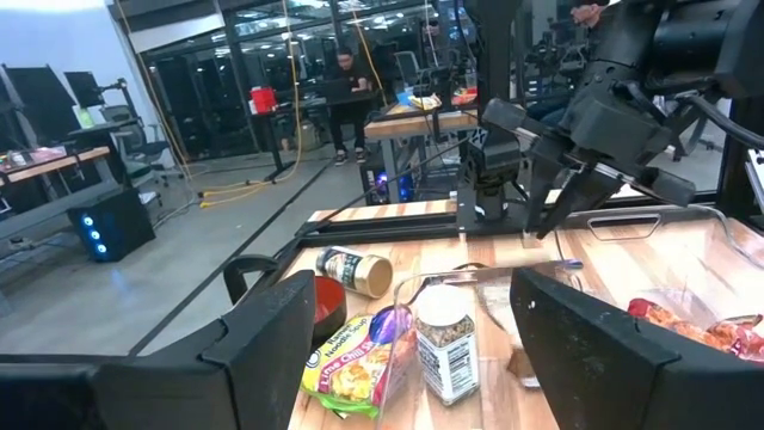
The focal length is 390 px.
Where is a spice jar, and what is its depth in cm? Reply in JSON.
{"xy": [444, 324], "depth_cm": 33.3}
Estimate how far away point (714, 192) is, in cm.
61.4
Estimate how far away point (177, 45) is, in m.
4.770
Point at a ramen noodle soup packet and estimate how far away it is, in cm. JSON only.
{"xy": [349, 372], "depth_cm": 37.7}
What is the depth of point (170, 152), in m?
5.036
